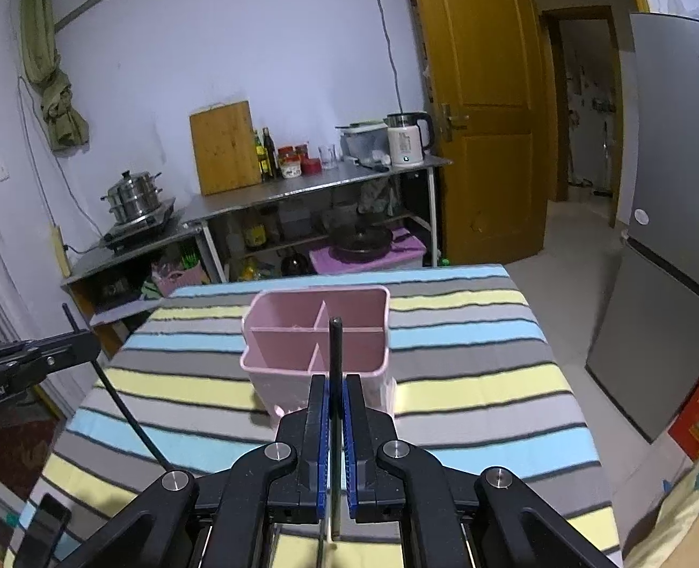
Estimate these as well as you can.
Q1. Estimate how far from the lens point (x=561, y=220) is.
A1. That's 242.3 centimeters.

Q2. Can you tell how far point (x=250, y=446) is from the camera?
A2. 33.7 centimeters, roughly.

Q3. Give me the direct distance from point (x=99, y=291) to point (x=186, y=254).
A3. roughly 54.3 centimeters

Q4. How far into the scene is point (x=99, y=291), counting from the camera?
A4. 126.5 centimeters from the camera.

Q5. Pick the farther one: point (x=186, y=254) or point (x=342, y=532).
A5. Point (x=186, y=254) is further away.

